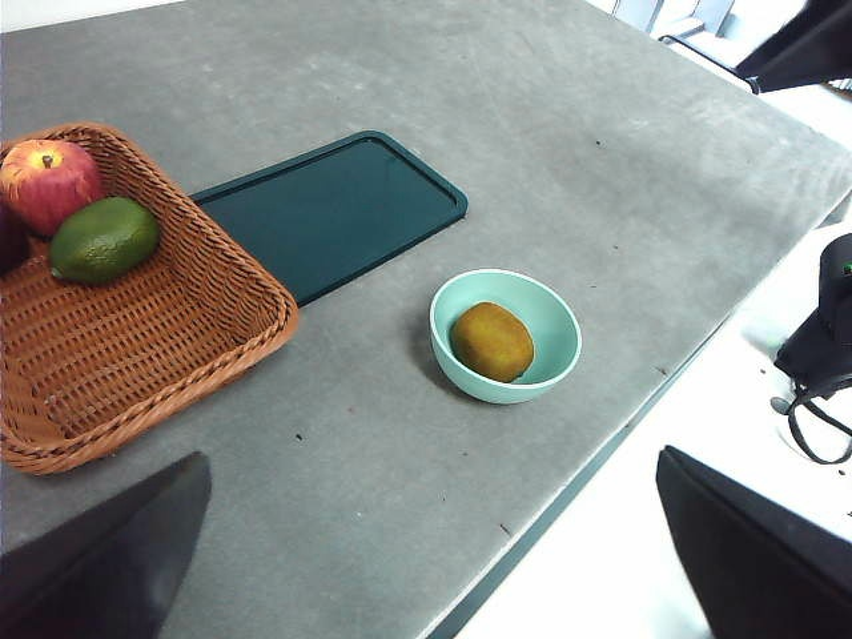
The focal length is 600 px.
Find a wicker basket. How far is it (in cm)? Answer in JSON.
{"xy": [101, 360], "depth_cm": 43.0}
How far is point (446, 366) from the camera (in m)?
0.462
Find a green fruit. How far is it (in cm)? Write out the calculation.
Position in the image: (111, 236)
Opposite edges: (84, 207), (119, 276)
Apparent size = sqrt((119 - 84)^2 + (276 - 207)^2) = 77 px
True size: about 5.5 cm
Distance = focal length * true size / apparent size = 600 * 5.5 / 77 = 42.9 cm
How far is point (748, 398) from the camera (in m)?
0.533
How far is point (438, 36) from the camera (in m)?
0.881
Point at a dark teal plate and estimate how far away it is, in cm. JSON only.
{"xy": [333, 212], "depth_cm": 58.9}
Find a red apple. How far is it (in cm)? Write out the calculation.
Position in the image: (48, 176)
Opposite edges: (10, 207), (85, 151)
Apparent size = sqrt((85 - 10)^2 + (207 - 151)^2) = 94 px
True size: about 6.7 cm
Distance = focal length * true size / apparent size = 600 * 6.7 / 94 = 42.8 cm
